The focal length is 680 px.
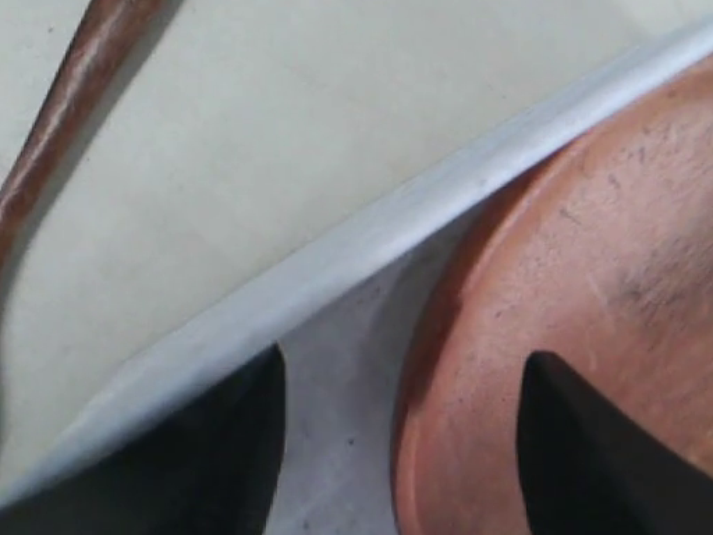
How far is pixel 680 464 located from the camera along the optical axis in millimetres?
83

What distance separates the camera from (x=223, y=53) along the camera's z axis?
0.558 feet

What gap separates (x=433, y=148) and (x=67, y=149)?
92mm

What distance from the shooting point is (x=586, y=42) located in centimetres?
19.7

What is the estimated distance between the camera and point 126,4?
0.514ft

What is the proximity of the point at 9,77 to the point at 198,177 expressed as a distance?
46 millimetres

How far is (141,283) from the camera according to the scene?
16.9 centimetres

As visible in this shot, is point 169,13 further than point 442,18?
No

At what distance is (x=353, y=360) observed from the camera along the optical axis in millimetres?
183

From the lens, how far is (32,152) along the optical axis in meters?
0.16

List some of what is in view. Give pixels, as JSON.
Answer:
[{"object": "brown plate", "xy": [638, 266]}]

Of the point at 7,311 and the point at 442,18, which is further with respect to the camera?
the point at 442,18

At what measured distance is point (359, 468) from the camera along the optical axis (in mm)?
185

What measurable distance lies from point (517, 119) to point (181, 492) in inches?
5.76

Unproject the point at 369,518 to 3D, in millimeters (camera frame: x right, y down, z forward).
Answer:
(4, 66, 187)

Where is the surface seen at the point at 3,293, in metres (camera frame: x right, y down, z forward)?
(-0.080, 0.006, 0.161)
